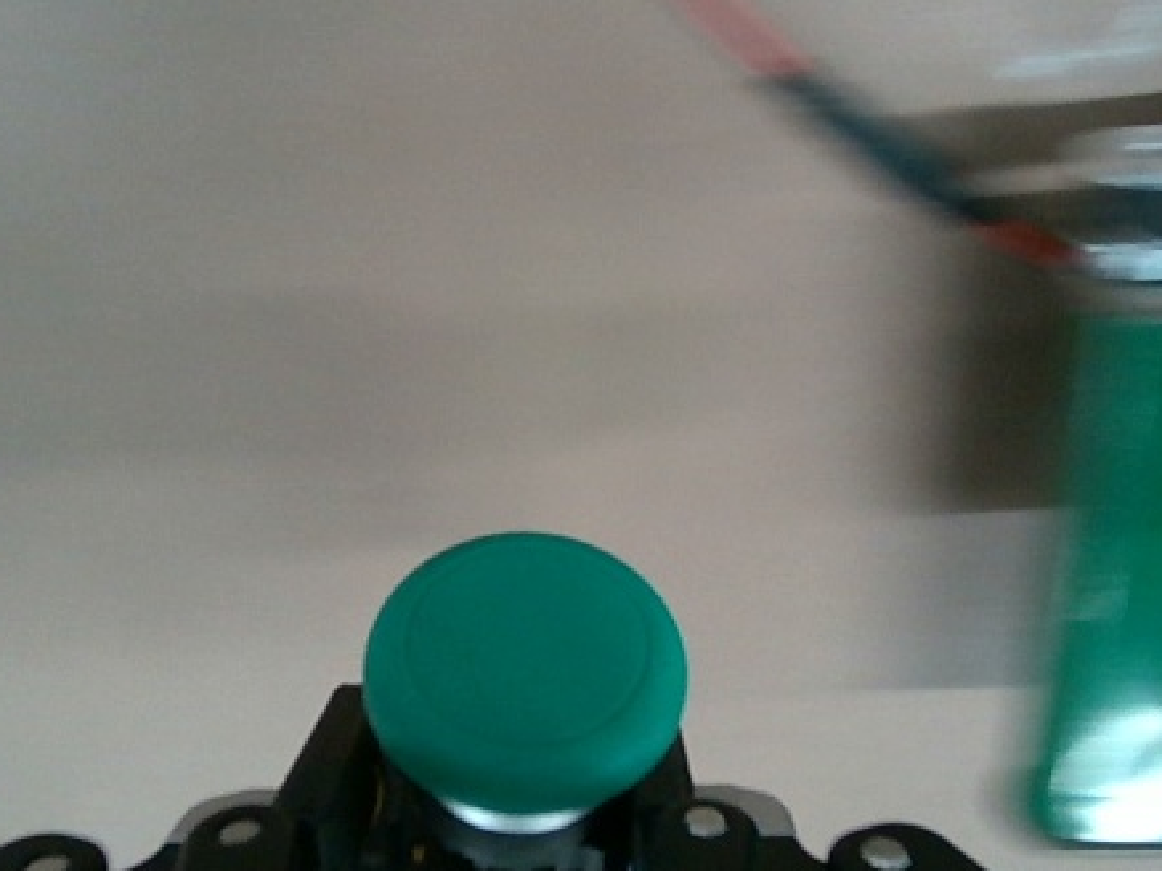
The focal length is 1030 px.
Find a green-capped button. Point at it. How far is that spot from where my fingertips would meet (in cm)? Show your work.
Where the fingertips would meet: pixel (503, 740), depth ≈ 16.4 cm
Green-capped button: pixel (526, 673), depth ≈ 11.7 cm
Forward = object depth - fingertip depth = 11.7 - 16.4 = -4.7 cm
Right of the fingertips ≈ 0.6 cm
Down from the fingertips ≈ -2.6 cm
Distance = √(forward² + right² + down²) = √((-4.7)² + 0.6² + (-2.6)²) = 5.4 cm
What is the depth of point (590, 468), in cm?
28.8
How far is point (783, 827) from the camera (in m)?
0.15
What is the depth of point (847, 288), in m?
0.26
